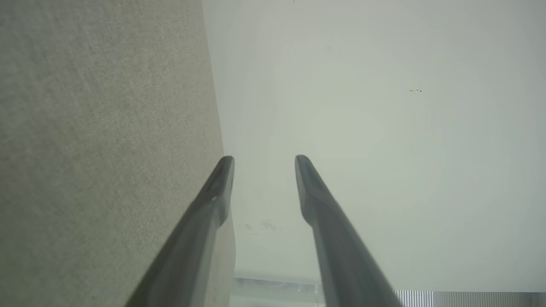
### dist point (65, 194) to point (275, 178)? Use centimeters. Answer in a sentence.
Measured point to point, point (65, 194) and point (275, 178) are 66.9 centimetres apart.

### Quick one: depth of point (180, 65)? Use centimeters. Answer in a sentence.
The distance between the lens and point (180, 65) is 24.4 centimetres.

### Which would the camera see as farther away: point (398, 256) or point (74, 86)? Answer in a sentence.
Of point (398, 256) and point (74, 86), the one with the larger depth is point (398, 256).

### So how far away from us is point (275, 178) in this picture? Use centimeters. Answer in a sentence.
Point (275, 178) has a depth from the camera of 77.1 centimetres.

### Seen from the camera, which is farther off, point (65, 194) or point (195, 134)? Answer in a sentence.
Ranking point (65, 194) and point (195, 134) by depth, the farther comes out as point (195, 134).

